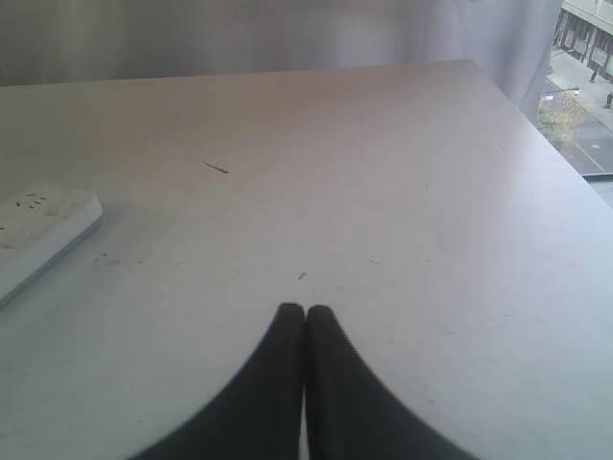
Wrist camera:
**What distance separates the spot at column 578, row 270 from the camera? Roughly is fine. Spell it out.**
Thirty-three centimetres

**What distance separates the spot at column 543, row 375 from the camera? Roughly is fine. Spell it out.**
Twenty-seven centimetres

**What distance separates the spot at column 469, row 32 from the camera? Roughly is fine. Spell it out.**
Sixty-nine centimetres

**What distance separates the spot at column 37, row 34 from the camera? Roughly is fine. Spell it out.**
Sixty-nine centimetres

**What distance separates the spot at column 468, row 280 from the camera? Roughly is fine. Spell it out.**
Thirty-three centimetres

**What distance separates the spot at column 128, row 306 from the camera? Roughly is fine. Spell it out.**
Thirty-three centimetres

